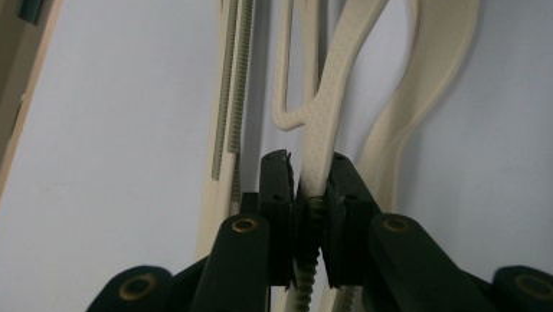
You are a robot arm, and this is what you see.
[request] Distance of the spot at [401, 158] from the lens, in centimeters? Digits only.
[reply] 13
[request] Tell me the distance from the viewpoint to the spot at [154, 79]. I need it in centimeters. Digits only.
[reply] 23
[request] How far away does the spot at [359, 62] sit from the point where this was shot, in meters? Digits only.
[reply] 0.15
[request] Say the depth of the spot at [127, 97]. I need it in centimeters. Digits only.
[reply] 24
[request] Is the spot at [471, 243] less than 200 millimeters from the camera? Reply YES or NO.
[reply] YES
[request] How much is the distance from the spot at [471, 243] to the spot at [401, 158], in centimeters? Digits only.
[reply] 4
